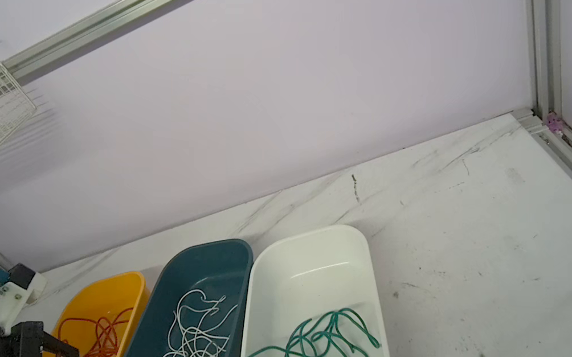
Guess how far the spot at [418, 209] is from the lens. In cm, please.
Estimated at 58.1 centimeters.
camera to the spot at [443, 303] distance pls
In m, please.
0.462 meters, roughly.
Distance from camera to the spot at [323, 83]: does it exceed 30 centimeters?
yes
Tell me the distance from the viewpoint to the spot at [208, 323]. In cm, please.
Roughly 57.7 centimeters.
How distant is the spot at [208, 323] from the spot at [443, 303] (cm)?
roughly 33.0 centimeters
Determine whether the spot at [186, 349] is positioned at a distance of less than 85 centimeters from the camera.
yes
